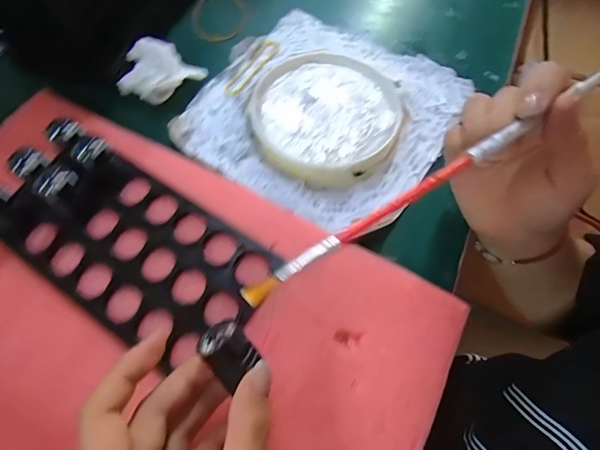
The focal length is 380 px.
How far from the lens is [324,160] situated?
0.948 ft

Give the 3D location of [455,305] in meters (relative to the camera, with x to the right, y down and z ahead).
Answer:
(0.099, 0.051, 0.247)

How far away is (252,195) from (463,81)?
211 mm

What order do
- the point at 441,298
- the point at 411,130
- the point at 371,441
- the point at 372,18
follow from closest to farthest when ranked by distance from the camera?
the point at 371,441, the point at 441,298, the point at 411,130, the point at 372,18

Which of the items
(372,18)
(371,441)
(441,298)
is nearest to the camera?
(371,441)

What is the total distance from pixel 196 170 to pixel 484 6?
1.114ft

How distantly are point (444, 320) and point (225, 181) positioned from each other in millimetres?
180

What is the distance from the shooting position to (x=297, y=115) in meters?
0.310

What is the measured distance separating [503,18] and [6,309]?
494mm

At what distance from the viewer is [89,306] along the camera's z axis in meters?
0.240

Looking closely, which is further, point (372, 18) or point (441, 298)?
point (372, 18)

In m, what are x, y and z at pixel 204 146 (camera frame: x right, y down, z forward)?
(-0.077, -0.063, 0.304)

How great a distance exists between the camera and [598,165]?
0.491 meters

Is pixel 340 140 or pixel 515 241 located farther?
pixel 340 140

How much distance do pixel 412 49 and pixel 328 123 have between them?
0.420ft

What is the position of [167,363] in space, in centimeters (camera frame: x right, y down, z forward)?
(-7.8, 8.2, 22.5)

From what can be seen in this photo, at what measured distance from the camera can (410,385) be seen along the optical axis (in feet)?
0.743

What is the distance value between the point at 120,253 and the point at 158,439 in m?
0.126

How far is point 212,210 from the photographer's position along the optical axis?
0.897ft

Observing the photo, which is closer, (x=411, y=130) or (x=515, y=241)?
(x=515, y=241)

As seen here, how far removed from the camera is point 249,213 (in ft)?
0.897

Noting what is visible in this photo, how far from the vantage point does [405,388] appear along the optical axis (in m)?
0.225

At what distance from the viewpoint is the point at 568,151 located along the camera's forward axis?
0.637ft
